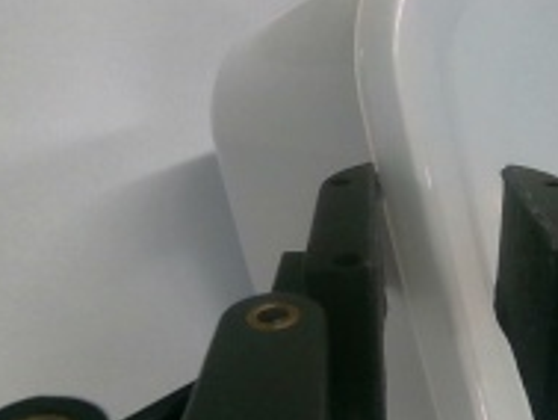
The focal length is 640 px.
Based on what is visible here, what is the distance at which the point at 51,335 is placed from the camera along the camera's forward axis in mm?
143

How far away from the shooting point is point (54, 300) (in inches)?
5.76

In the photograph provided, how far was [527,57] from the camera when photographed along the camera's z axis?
0.127m

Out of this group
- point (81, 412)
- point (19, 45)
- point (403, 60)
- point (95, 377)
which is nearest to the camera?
point (81, 412)

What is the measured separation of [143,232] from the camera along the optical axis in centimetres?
16.3

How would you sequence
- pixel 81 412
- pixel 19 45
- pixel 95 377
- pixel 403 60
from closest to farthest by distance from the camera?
pixel 81 412
pixel 403 60
pixel 95 377
pixel 19 45

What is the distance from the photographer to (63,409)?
6.5cm

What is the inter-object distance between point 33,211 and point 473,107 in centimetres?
9.8

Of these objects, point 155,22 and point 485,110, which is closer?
point 485,110

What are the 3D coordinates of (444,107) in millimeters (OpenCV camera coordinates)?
(29, -18, 108)

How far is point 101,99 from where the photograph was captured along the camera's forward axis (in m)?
0.173

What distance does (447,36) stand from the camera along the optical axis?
0.109 metres

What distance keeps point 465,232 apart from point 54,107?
0.349 feet

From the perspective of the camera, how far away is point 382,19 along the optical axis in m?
0.104

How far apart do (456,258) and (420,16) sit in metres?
0.041

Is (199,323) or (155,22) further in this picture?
(155,22)

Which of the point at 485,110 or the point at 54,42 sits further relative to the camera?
the point at 54,42

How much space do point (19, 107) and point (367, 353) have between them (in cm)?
11.4

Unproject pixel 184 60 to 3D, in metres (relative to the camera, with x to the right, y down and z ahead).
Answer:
(-0.026, -0.042, 0.191)

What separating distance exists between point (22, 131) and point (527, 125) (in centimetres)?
11.3

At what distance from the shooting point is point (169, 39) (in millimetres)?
191

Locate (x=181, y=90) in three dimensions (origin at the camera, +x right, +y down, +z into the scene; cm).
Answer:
(-2.6, -3.3, 18.6)
